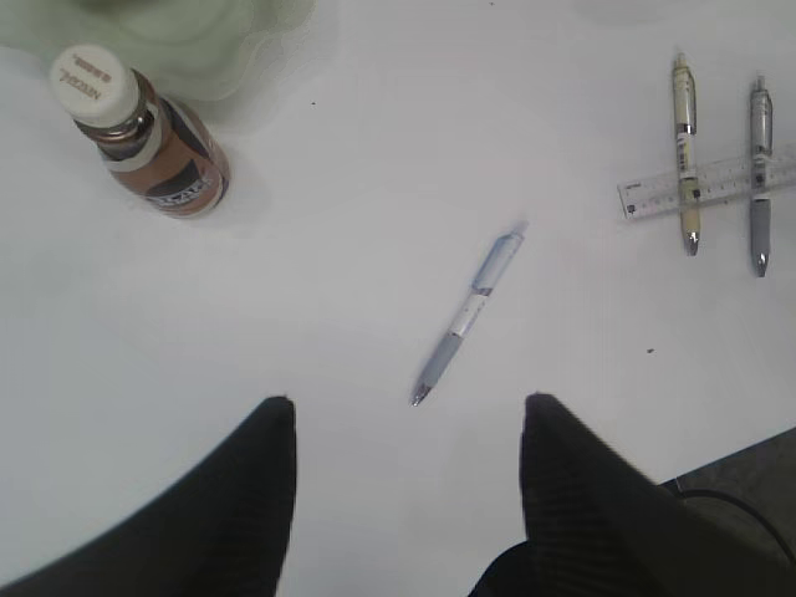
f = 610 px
Shift needed to aim at the pen holder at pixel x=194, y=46, excluding any forward motion?
Answer: 5.7 inches left, 2.7 inches up
How much farther forward along the tool axis is the pen holder than the fingertips?
Answer: 13.8 inches
